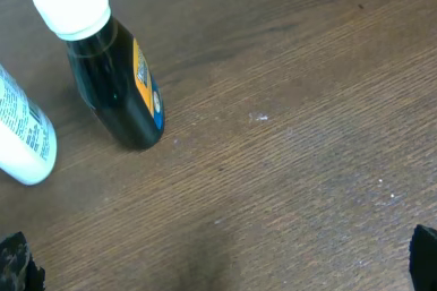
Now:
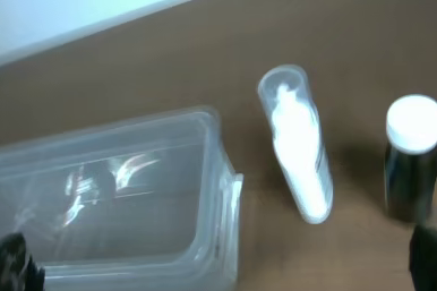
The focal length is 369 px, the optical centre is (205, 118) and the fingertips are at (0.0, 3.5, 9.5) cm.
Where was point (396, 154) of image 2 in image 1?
[70, 48]
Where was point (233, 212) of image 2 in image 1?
out of view
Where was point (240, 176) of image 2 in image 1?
out of view
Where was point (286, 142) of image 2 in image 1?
out of view
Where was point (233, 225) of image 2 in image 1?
out of view
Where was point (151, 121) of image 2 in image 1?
out of view
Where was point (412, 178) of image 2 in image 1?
[101, 72]
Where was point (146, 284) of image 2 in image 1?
out of view
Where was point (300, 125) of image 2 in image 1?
out of view
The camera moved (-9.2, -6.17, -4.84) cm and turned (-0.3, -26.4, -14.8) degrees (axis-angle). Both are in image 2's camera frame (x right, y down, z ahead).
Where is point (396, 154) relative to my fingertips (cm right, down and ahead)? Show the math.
Same point in image 1: (70, 48)
Lens distortion: small
With the camera's turn undone = (70, 48) rotated by (0.3, 26.4, 14.8) degrees = (265, 40)
Disparity in x = 265 - 396 = -131 px
Pixels from centre = 265 - 205 = 60 px
Depth = (focal length × move right - pixels from centre × move ahead) / disparity = (369 × (-9.2) - 60 × (-4.84)) / (-131) = (-3394.8 - (-290.4)) / (-131) = -3104.4 / (-131) = 23.7 cm
Right of the camera = (x - centre x) × depth / focal length = (396 - 205) × 23.7 / 369 = 12.3 cm
Down from the camera = (y - centre y) × depth / focal length = (154 - 118) × 23.7 / 369 = 2.3 cm
From the fingertips = (right, down, depth) - fingertips = (12.3, 2.3, 23.7) - (0.0, 3.5, 9.5) = (12.3, -1.2, 14.2) cm
Between the fingers? no
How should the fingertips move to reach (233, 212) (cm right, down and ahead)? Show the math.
Same point in image 1: out of view, so can't triangulate
Estimated depth ≈ 32.3 cm
Right of the camera = (x - centre x) × depth / focal length = (233 - 205) × 32.3 / 369 = 2.5 cm
Down from the camera = (y - centre y) × depth / focal length = (212 - 118) × 32.3 / 369 = 8.2 cm
From the fingertips = (right, down, depth) - fingertips = (2.5, 8.2, 32.3) - (0.0, 3.5, 9.5) = (2.5, 4.7, 22.8) cm
Between the fingers? no
